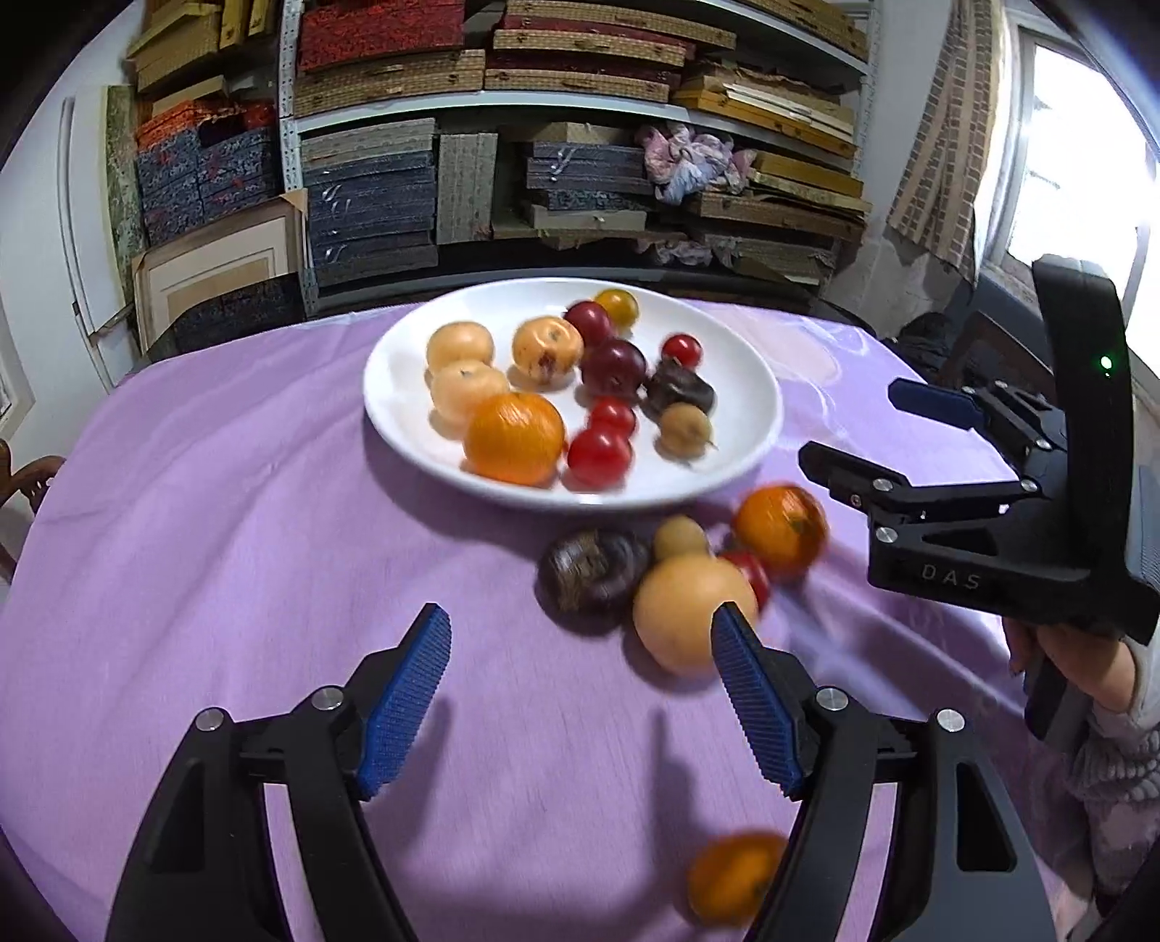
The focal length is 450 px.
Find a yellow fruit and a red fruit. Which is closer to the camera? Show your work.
Yellow fruit: pixel (465, 384), depth ≈ 22.6 cm
Red fruit: pixel (598, 453), depth ≈ 20.5 cm
Comparison: 20.5 < 22.6
Closer to the camera: red fruit
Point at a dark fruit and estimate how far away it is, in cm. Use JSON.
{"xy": [594, 570], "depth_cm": 17.4}
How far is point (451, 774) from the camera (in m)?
0.130
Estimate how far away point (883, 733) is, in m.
0.065
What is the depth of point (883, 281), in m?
1.243
